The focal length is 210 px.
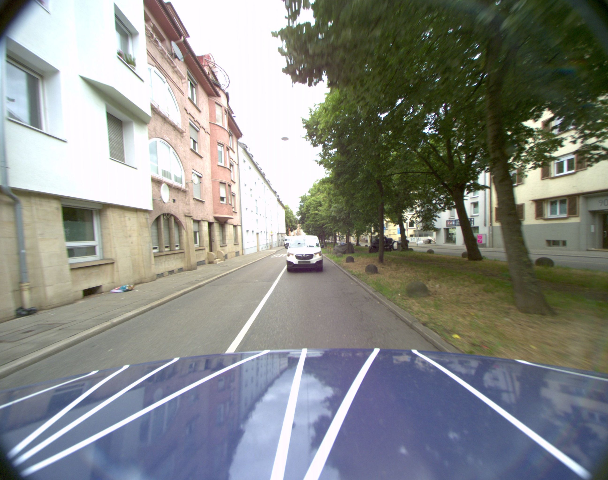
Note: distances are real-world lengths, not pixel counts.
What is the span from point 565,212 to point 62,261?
26.6m

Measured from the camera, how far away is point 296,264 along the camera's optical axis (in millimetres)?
9838

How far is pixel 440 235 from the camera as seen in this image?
2883cm

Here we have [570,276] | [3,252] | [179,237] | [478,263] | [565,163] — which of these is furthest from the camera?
[565,163]

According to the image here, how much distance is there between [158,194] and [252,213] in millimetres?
19377

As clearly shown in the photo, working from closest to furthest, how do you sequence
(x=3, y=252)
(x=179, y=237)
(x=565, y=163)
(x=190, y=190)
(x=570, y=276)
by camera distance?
(x=3, y=252)
(x=570, y=276)
(x=179, y=237)
(x=190, y=190)
(x=565, y=163)

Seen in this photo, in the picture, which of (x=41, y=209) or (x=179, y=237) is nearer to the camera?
(x=41, y=209)

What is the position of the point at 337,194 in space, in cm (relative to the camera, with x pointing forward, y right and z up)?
(1136, 172, 254)

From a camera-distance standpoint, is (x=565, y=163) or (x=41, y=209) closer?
(x=41, y=209)

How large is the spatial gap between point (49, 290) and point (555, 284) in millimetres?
12875

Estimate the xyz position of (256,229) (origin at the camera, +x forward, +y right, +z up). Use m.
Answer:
(30.17, -6.88, 1.78)

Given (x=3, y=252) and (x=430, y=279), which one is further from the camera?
(x=430, y=279)

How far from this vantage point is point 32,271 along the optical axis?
5141 mm

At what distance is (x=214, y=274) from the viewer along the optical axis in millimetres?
11439

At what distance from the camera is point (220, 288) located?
27.4ft

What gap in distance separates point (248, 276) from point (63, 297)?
19.9 ft

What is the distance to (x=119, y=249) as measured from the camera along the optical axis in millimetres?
7446

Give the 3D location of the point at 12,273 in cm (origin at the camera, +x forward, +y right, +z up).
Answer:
(482, -660, -70)

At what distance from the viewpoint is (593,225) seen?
14.0 meters

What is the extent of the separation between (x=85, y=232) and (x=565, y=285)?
13983mm

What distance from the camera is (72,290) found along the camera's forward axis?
6.02m

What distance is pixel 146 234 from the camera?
880 centimetres

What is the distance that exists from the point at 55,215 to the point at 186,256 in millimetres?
6377
